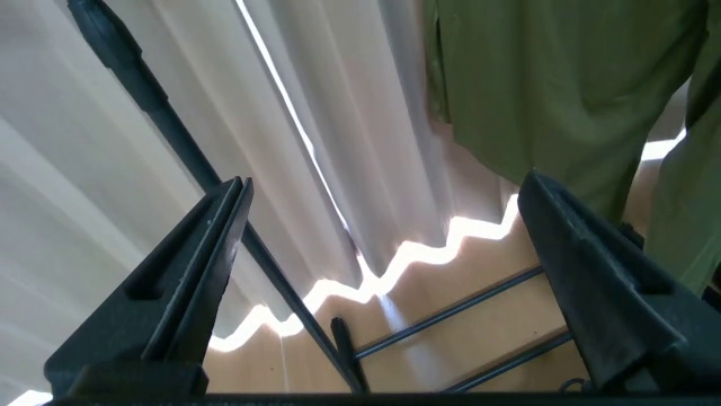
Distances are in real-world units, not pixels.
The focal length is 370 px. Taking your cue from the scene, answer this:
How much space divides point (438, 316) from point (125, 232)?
24.29 inches

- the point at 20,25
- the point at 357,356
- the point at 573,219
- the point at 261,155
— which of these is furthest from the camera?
the point at 357,356

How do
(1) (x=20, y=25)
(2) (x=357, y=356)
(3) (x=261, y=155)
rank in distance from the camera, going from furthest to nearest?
(2) (x=357, y=356), (3) (x=261, y=155), (1) (x=20, y=25)

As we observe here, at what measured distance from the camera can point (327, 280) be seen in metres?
0.769

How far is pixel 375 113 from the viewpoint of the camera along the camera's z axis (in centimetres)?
56.8

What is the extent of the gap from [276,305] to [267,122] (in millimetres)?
443

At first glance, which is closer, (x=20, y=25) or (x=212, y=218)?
(x=212, y=218)

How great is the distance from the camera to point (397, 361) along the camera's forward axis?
75.1 centimetres

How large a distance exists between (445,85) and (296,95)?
0.721 feet

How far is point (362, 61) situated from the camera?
51.4 cm

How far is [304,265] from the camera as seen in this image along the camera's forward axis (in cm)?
72.7

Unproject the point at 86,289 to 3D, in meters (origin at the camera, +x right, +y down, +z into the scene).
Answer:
(-0.471, 0.150, 0.633)

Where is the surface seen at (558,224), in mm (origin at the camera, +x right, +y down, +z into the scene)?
(69, 8, 125)

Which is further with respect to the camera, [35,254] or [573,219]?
[35,254]

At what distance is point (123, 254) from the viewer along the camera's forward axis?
609 mm

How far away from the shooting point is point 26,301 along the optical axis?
614 millimetres

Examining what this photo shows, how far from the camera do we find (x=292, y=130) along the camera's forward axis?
547mm

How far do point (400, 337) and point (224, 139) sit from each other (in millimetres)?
535

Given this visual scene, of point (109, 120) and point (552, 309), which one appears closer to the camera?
point (109, 120)

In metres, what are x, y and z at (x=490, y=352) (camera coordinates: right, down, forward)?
(0.261, 0.293, 0.716)

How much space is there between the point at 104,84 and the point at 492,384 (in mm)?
780

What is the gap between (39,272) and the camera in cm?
58.8

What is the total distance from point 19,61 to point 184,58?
169 millimetres
